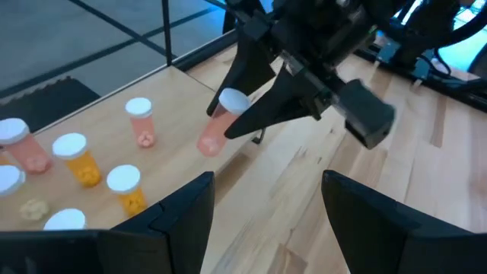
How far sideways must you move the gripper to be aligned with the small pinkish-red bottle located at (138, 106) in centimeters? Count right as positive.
-12.8
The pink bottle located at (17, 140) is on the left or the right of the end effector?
left
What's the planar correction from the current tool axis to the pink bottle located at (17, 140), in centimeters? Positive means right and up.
(-22.2, -2.3)
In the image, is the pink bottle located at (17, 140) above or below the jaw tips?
above
